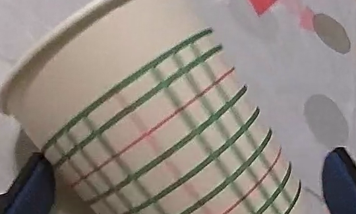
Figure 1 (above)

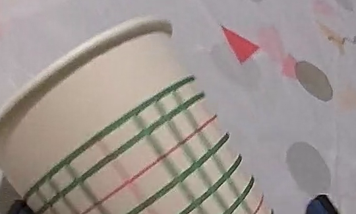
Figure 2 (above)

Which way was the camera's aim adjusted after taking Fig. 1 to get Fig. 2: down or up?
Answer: up
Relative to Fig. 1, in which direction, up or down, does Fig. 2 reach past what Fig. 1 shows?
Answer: up
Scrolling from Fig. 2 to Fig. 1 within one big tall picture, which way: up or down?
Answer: down
